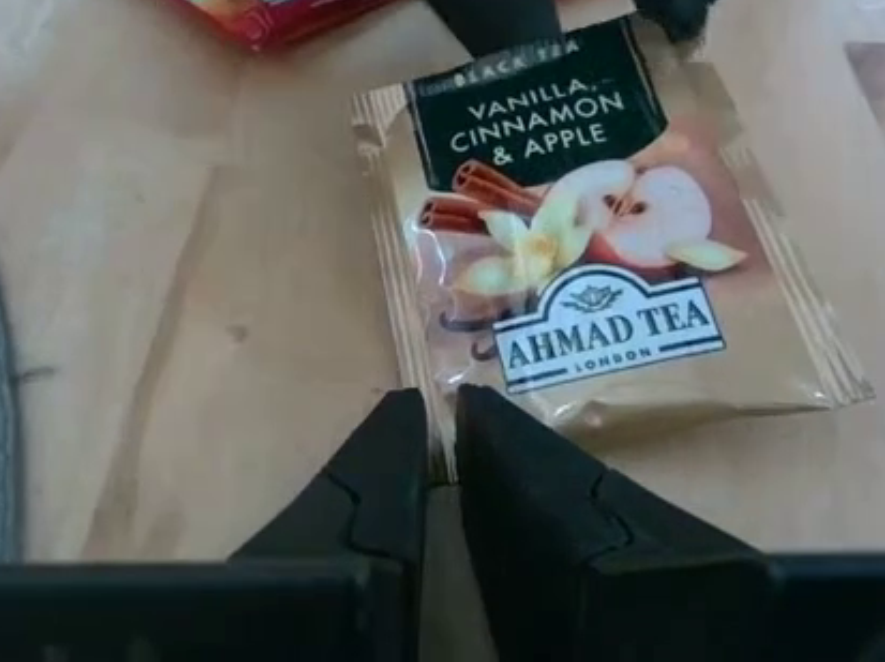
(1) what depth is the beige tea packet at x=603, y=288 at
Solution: 4.1in, roughly.
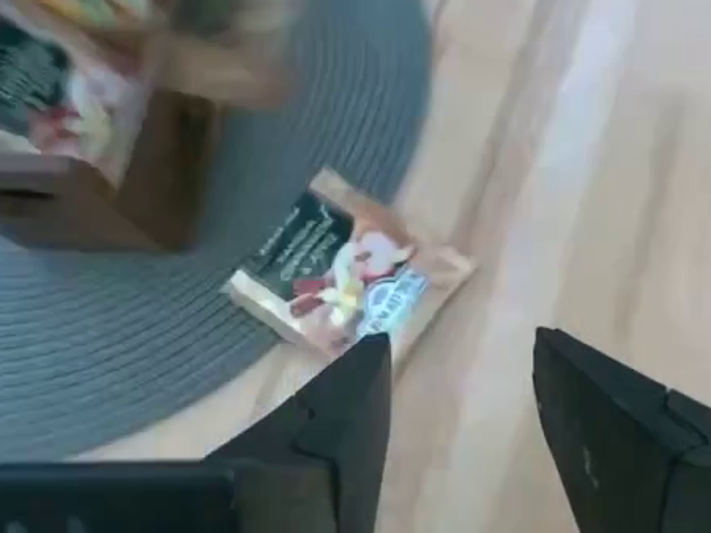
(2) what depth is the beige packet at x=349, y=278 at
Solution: 8.6in, roughly.
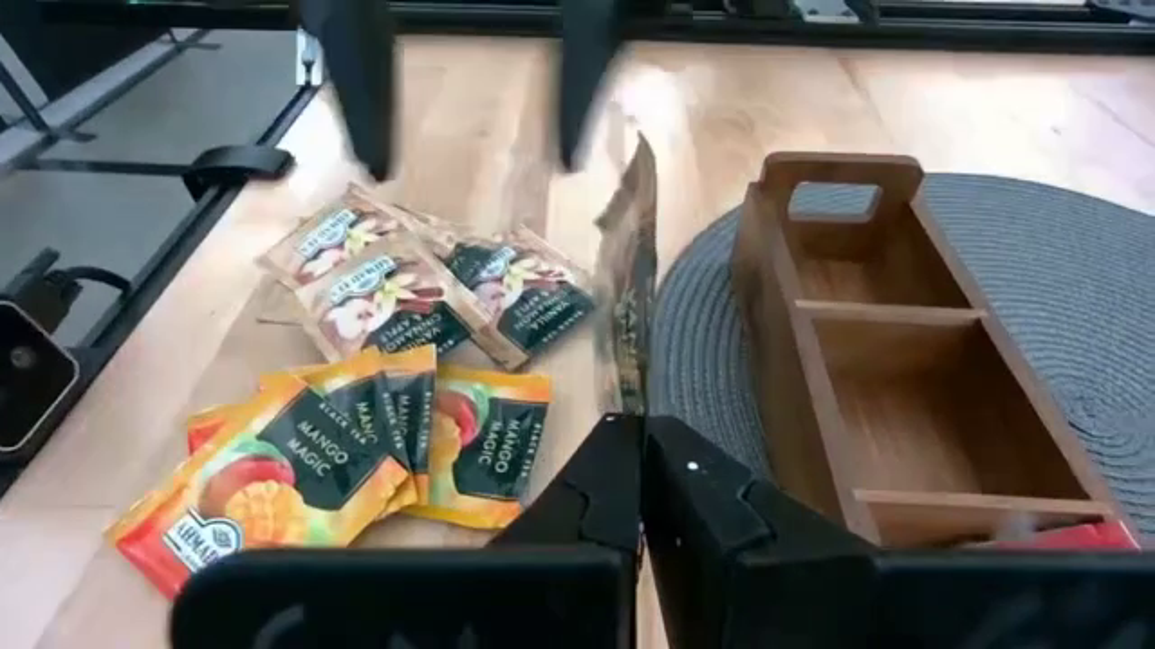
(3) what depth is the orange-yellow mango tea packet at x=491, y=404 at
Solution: 9.2in, roughly.
